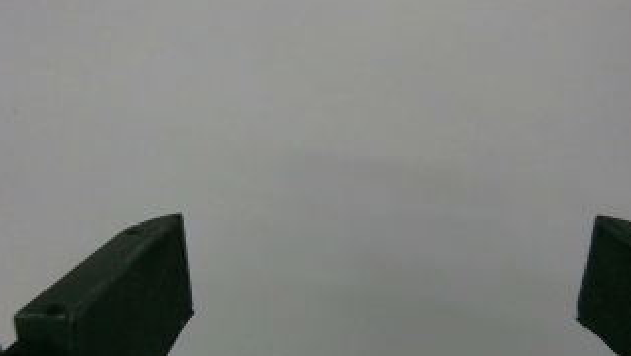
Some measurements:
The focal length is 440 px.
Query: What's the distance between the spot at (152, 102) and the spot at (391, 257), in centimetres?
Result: 14.7 centimetres
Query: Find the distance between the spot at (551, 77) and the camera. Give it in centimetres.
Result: 24.5 centimetres
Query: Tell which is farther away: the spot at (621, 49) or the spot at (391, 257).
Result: the spot at (621, 49)
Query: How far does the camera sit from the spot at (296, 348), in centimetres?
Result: 14.8 centimetres
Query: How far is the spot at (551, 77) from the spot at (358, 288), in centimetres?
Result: 17.5 centimetres
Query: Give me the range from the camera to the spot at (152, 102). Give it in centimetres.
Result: 23.3 centimetres
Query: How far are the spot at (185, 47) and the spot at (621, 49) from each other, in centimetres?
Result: 26.4 centimetres
